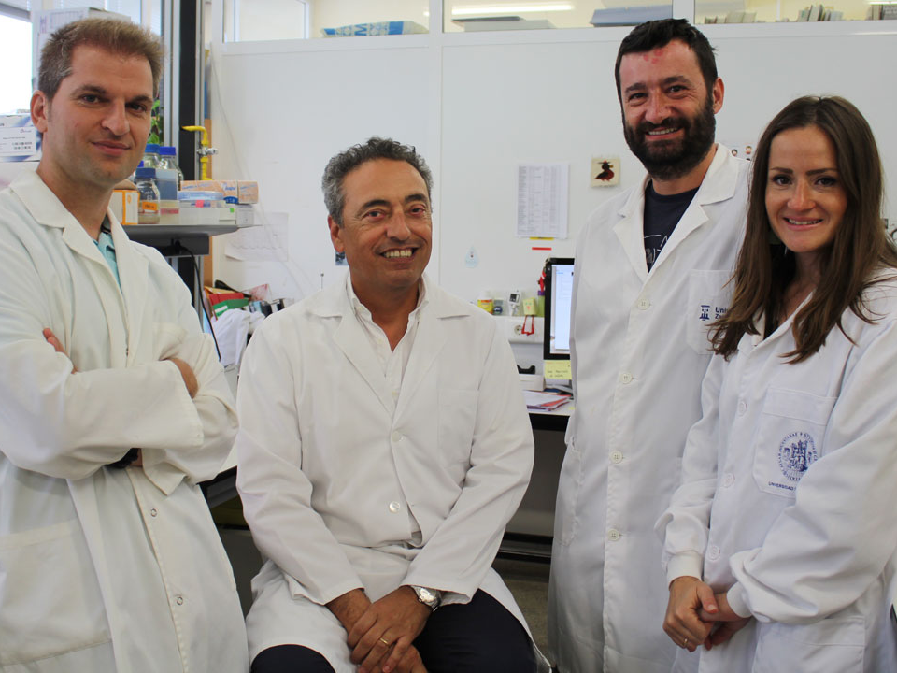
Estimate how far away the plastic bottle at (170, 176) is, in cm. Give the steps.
Opposite edges: (168, 145), (170, 199)
Actual size ≈ 17.3 cm
Size in pixels = √((170 - 168)² + (199 - 145)²) = 54 px
Focal length ≈ 840 px
Depth = focal length · actual size / size in pixels = 840 · 17.3 / 54 = 269.1 cm
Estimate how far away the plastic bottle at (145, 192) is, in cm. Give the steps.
Opposite edges: (145, 167), (150, 224)
Actual size ≈ 17.5 cm
Size in pixels = √((150 - 145)² + (224 - 167)²) = 57 px
Depth = focal length · actual size / size in pixels = 840 · 17.5 / 57 = 257.9 cm
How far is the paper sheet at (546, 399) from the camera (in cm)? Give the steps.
Opposite edges: (523, 398), (570, 401)
Actual size ≈ 17.0 cm
Size in pixels = √((570 - 523)² + (401 - 398)²) = 47 px
Depth = focal length · actual size / size in pixels = 840 · 17.0 / 47 = 303.8 cm
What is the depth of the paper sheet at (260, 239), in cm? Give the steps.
Opposite edges: (226, 237), (288, 237)
Actual size ≈ 32.4 cm
Size in pixels = 288 - 226 = 62 px
Depth = focal length · actual size / size in pixels = 840 · 32.4 / 62 = 439.0 cm
